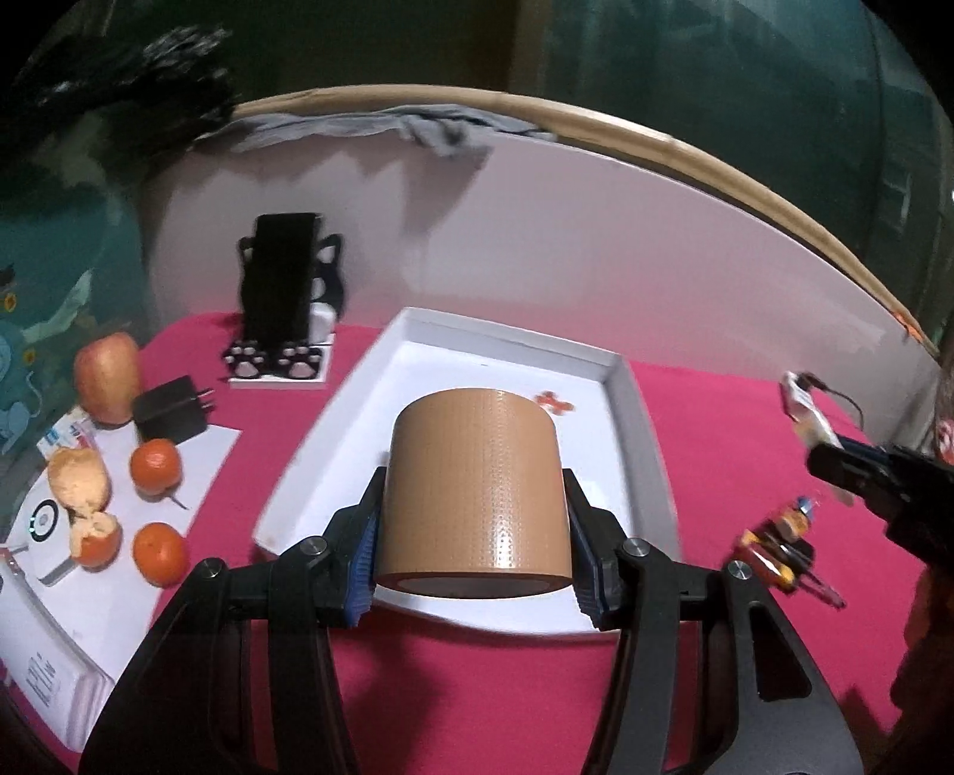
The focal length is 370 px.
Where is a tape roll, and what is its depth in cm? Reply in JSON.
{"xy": [475, 501], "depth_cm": 7.5}
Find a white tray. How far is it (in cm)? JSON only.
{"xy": [429, 351], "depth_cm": 40.5}
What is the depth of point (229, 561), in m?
0.178
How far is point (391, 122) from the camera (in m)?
0.293
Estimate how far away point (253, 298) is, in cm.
30.5
